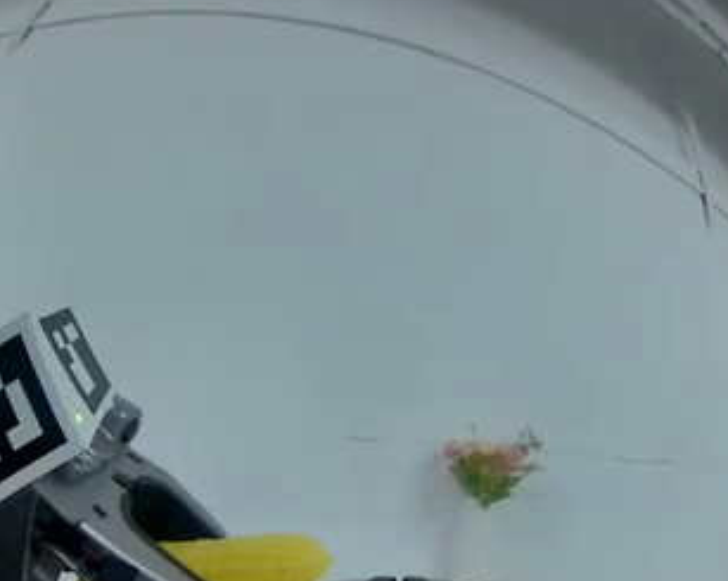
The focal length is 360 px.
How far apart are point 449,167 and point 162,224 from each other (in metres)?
0.652

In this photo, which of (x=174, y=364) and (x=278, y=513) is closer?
(x=278, y=513)

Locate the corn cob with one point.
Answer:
(226, 567)

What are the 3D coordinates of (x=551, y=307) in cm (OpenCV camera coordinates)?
(45.2, 2.3, 80.3)

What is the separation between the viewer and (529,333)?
774 mm

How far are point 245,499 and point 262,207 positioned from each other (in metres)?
0.590

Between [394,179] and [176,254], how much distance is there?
493 mm

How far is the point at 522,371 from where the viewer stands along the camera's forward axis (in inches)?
29.27

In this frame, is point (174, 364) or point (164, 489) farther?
point (174, 364)

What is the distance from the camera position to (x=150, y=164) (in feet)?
2.522

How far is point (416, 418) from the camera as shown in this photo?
68.2 centimetres

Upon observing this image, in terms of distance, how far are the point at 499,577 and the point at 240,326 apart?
0.787 meters

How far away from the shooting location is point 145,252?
2.330ft

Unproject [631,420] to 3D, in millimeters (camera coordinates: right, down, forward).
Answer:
(716, 312, 744)

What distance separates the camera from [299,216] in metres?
0.779

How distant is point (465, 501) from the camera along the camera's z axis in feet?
2.076

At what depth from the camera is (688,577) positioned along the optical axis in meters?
0.608

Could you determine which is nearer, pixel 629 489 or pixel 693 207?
pixel 629 489
